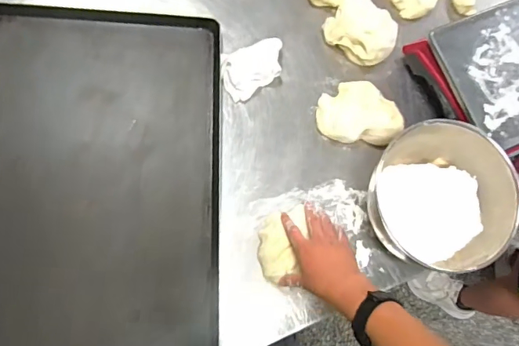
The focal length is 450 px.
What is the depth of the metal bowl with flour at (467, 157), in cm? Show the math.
Opposite edges: (366, 196), (518, 196)
Physical size ≈ 25.1 cm
Apparent size = 518 - 366 = 152 px
Depth = focal length × physical size / apparent size = 450 × 25.1 / 152 = 74.3 cm
